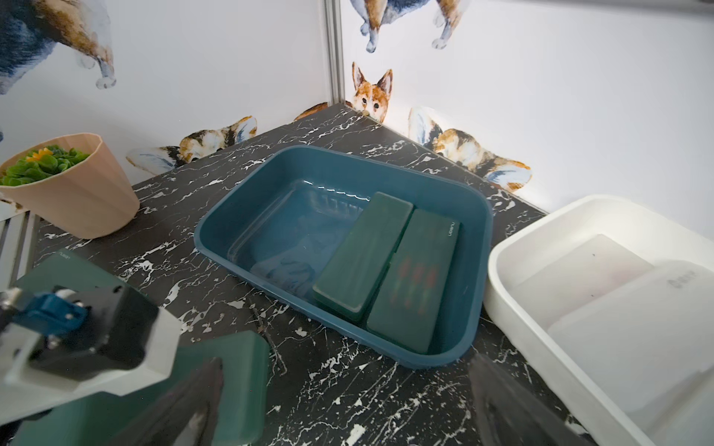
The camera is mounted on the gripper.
the white storage box at (603, 242) forward offset from fingertips along the tool axis - 0.225 m.
the blue storage box at (273, 231) camera depth - 0.412 m.
end effector lateral offset to the blue storage box at (273, 231) - Left: 0.123 m.
